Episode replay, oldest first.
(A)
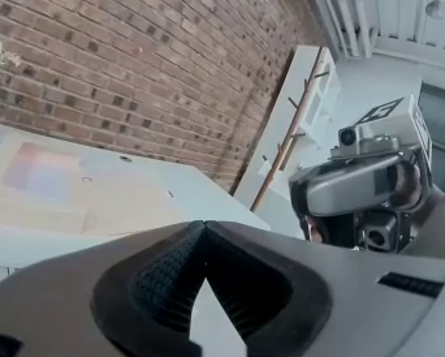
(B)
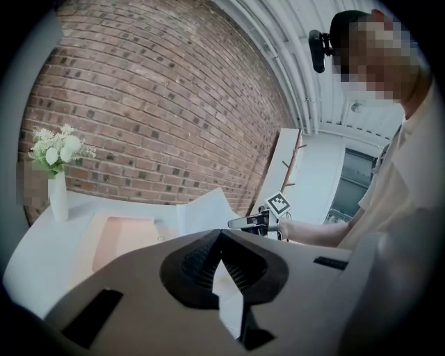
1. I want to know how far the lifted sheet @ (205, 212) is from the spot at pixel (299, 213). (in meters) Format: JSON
{"estimate_m": 2.243}
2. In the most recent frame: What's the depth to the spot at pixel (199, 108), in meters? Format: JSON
{"estimate_m": 0.607}
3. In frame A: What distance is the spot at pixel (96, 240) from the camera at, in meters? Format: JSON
{"estimate_m": 0.384}
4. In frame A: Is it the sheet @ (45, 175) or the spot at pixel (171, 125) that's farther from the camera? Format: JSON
{"estimate": "spot at pixel (171, 125)"}
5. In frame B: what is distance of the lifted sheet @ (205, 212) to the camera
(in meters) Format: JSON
{"estimate_m": 0.330}
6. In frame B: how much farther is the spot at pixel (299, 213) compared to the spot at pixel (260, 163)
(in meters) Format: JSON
{"estimate_m": 0.439}
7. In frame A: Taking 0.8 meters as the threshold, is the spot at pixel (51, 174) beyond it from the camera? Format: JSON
{"estimate": false}
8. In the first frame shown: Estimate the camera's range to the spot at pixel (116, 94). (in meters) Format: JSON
{"estimate_m": 0.726}
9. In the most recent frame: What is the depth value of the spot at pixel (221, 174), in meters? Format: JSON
{"estimate_m": 0.916}
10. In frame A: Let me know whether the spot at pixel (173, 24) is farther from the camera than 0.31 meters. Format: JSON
{"estimate": true}
